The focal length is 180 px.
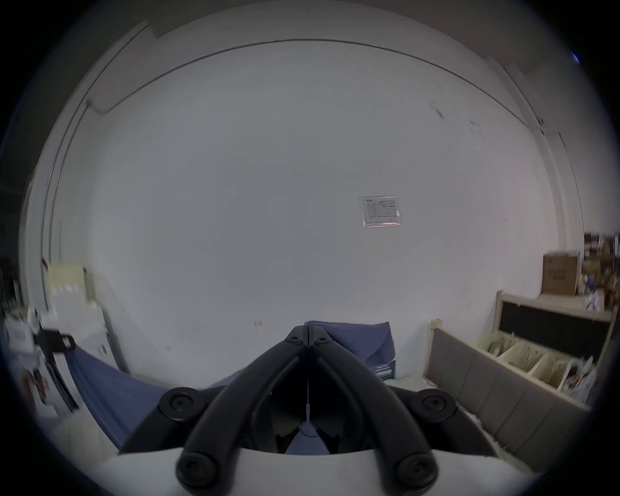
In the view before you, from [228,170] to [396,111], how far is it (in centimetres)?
115.9

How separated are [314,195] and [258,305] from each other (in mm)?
606

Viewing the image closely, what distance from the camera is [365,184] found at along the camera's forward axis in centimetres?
90.2

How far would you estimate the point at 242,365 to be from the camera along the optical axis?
0.814m

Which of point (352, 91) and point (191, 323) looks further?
point (352, 91)

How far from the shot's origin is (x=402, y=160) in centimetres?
92.7

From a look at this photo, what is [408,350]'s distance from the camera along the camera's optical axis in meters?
0.882

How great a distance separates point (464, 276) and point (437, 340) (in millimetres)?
503

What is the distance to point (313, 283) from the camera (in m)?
0.864

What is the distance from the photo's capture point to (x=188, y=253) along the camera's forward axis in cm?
82.7

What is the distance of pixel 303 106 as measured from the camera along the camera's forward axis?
895mm

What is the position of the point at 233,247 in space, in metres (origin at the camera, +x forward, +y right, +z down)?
(0.846, -0.374, -0.006)

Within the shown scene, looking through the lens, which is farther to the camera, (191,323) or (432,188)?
(432,188)

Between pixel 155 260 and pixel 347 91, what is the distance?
160.6 cm

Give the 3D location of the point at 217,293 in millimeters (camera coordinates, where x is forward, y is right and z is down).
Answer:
(830, -466, 225)

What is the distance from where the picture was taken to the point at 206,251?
2.738 ft

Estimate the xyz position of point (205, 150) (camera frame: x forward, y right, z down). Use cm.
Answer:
(84.8, -60.5, -56.5)

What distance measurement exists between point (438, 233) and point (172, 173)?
162.4 centimetres

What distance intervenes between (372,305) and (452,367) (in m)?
0.544

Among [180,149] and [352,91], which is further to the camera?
[352,91]

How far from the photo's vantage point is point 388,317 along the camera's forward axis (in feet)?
2.896
